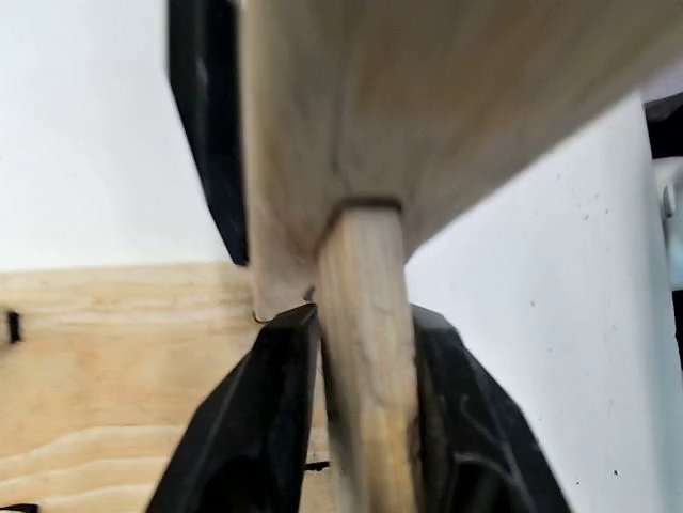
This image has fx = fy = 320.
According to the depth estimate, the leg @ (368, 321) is six centimetres from the camera.
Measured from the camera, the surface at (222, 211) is eight centimetres away.
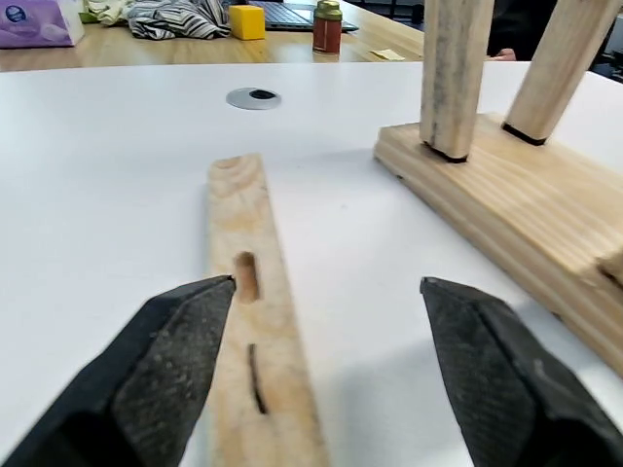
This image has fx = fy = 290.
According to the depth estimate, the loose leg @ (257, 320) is thirteen centimetres from the camera.
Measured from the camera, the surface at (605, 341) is fifteen centimetres away.
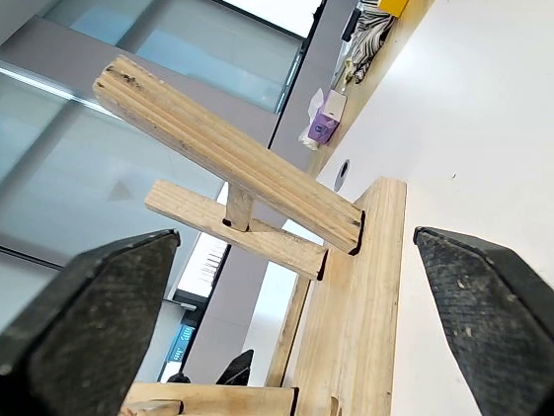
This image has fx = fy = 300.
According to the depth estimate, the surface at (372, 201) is twenty-five centimetres from the camera.
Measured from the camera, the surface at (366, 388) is sixteen centimetres away.
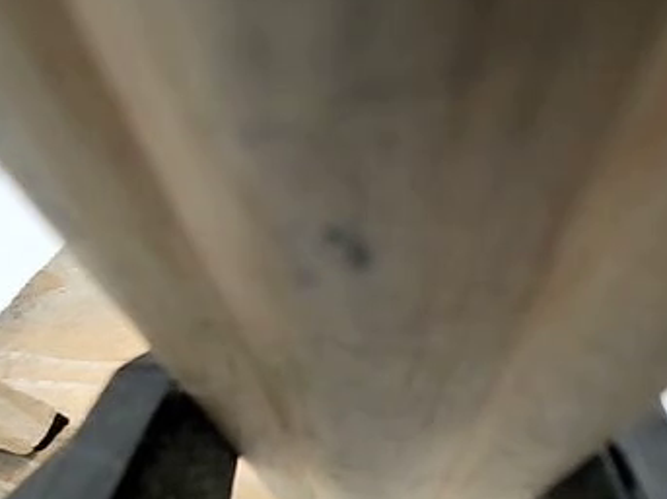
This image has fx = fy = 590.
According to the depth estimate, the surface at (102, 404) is seven centimetres from the camera.
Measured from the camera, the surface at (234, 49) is four centimetres away.
